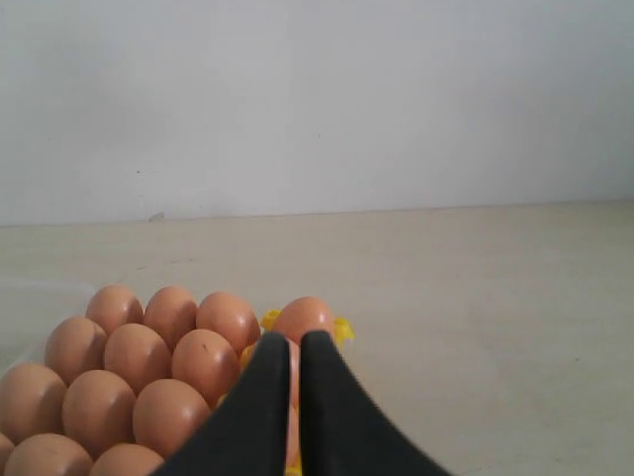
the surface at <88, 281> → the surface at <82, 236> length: 116 millimeters
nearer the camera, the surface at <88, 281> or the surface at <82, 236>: the surface at <88, 281>
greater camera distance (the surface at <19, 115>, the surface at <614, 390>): the surface at <19, 115>
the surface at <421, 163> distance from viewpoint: 658 millimeters
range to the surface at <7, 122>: 641 millimeters
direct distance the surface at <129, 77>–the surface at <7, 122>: 158 millimeters
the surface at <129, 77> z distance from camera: 612 millimeters
